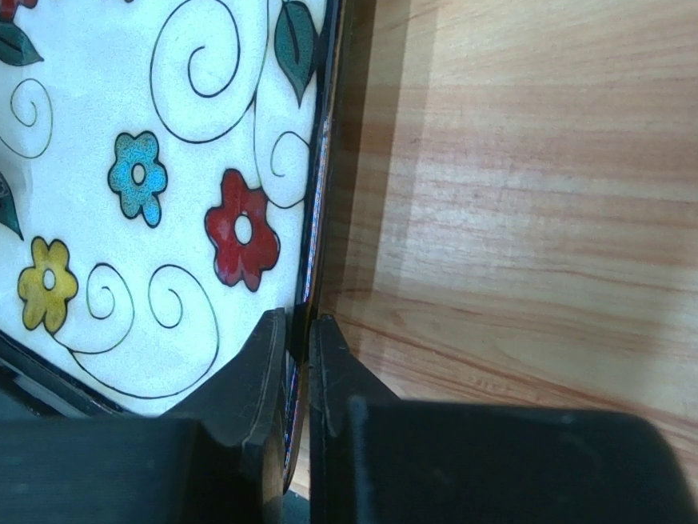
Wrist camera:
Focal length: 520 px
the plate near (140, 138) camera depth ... 0.187 metres
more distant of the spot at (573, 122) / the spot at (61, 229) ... The spot at (61, 229)
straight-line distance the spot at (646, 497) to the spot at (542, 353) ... 0.106 metres
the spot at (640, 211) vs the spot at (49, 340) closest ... The spot at (640, 211)
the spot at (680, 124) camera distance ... 0.115 metres
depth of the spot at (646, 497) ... 0.033 metres
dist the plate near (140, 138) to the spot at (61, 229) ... 0.069 metres
